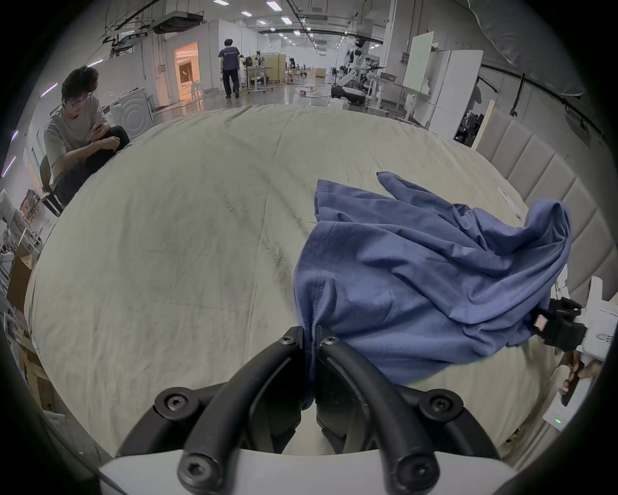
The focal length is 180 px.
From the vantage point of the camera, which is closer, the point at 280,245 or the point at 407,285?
the point at 407,285

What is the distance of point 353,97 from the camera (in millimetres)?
2714

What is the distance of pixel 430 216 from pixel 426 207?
0.042 m

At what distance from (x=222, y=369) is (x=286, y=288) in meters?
0.102

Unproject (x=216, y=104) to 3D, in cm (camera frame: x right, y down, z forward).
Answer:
(-206.9, -321.6, 292.8)

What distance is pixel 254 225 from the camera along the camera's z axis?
0.752ft

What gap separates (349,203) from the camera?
9.55 inches

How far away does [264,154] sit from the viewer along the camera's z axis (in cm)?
34.5

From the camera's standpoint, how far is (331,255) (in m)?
0.180

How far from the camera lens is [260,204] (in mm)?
253

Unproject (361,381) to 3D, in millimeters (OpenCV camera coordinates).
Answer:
(20, 51, 57)

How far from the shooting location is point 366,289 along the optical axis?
6.32 inches

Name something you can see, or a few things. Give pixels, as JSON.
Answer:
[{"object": "person", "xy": [78, 131]}]

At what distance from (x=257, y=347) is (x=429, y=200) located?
331 mm

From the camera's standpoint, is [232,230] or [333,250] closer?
[333,250]

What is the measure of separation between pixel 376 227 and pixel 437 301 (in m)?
0.105

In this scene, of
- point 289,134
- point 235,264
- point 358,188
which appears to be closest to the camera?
point 235,264

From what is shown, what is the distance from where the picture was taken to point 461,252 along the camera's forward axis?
6.97 inches
